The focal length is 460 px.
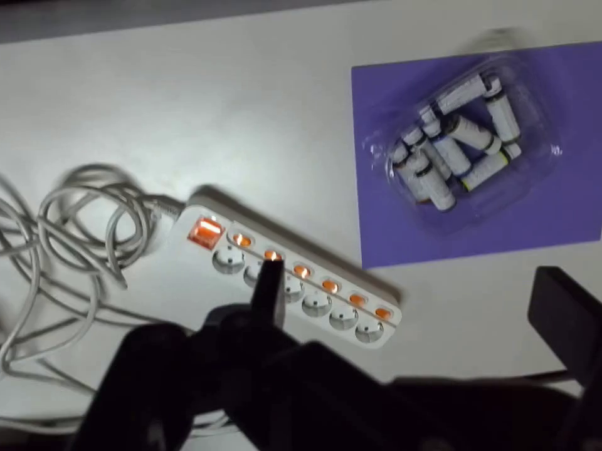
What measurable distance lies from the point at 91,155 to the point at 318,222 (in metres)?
0.27

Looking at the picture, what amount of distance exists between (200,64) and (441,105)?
0.26 m

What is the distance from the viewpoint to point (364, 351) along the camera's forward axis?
671 millimetres

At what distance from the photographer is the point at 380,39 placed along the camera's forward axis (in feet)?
1.60

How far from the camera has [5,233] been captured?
55.7cm

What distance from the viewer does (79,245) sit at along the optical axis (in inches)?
21.87

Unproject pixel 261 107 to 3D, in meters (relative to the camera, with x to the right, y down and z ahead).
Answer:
(-0.044, -0.131, 0.513)

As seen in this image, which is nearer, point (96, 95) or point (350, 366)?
point (350, 366)

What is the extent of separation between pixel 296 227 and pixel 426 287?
204mm

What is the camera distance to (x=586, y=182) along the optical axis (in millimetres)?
572

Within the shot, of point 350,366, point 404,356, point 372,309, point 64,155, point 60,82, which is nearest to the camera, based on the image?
point 350,366

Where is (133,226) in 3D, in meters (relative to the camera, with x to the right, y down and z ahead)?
(-0.201, 0.001, 0.566)

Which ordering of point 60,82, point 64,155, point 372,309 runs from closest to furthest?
point 60,82 → point 64,155 → point 372,309

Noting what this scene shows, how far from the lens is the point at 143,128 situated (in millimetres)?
516

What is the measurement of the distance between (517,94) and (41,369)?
27.84 inches

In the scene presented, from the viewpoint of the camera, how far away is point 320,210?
1.870 ft

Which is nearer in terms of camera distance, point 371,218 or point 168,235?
point 168,235

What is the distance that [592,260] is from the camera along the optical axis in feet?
2.05

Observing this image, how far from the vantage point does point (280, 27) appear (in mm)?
480

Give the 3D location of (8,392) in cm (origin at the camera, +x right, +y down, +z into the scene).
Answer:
(-40.5, 23.2, 66.0)

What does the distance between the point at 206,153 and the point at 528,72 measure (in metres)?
0.38

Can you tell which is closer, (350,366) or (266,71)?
(350,366)

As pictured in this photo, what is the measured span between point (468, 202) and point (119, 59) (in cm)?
43.3
